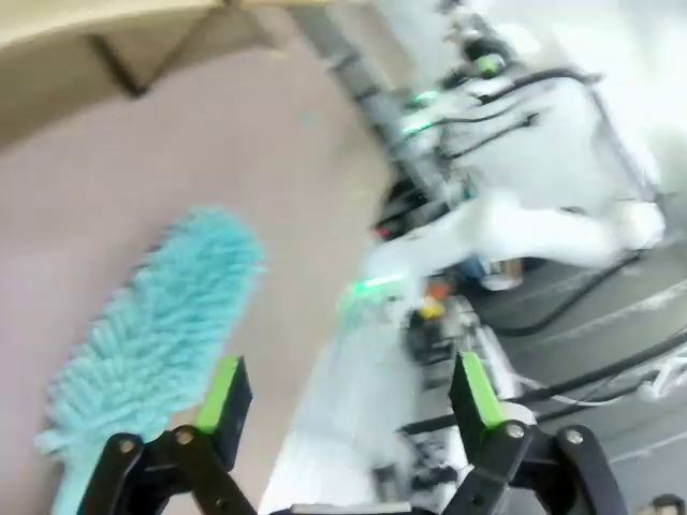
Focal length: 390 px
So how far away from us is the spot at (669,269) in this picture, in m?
2.571 m
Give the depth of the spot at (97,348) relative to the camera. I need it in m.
0.272 m
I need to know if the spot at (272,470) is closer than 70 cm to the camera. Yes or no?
yes
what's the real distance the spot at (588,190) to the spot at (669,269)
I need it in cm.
117.6 cm
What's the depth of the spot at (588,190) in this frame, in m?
3.341 m
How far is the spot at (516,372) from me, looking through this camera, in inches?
116.7 in
